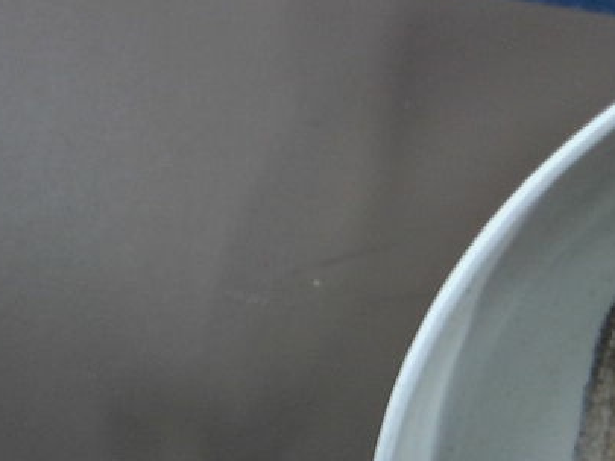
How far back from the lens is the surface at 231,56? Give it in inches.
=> That's 5.6 in.
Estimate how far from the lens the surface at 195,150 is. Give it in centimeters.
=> Around 14.4 cm.
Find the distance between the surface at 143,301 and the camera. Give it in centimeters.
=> Depth: 14.8 cm.
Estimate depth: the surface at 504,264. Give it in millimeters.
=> I'd estimate 148 mm.
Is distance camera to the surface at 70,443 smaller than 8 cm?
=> no
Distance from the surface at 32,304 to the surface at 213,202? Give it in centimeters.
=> About 4.4 cm.
